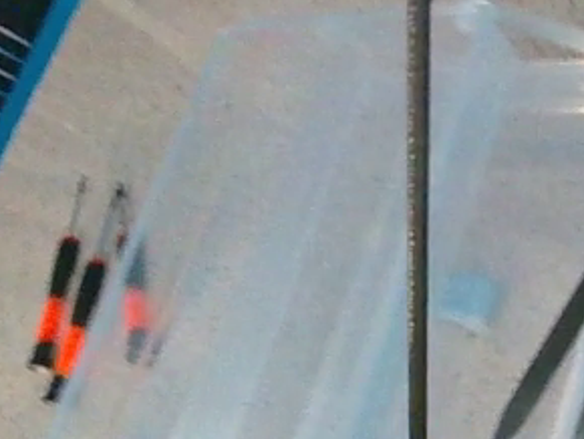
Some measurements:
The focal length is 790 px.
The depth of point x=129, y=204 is 55 centimeters.
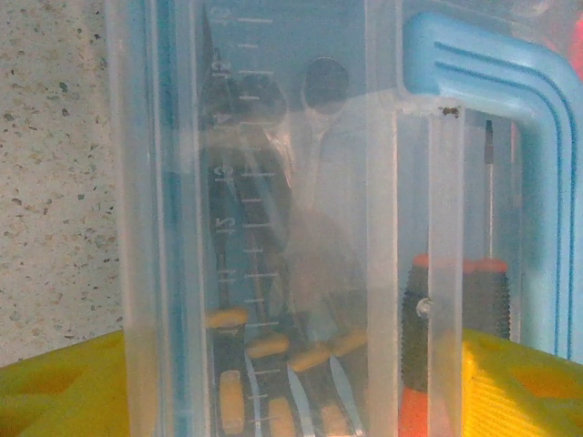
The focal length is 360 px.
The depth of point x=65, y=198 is 17 centimeters.
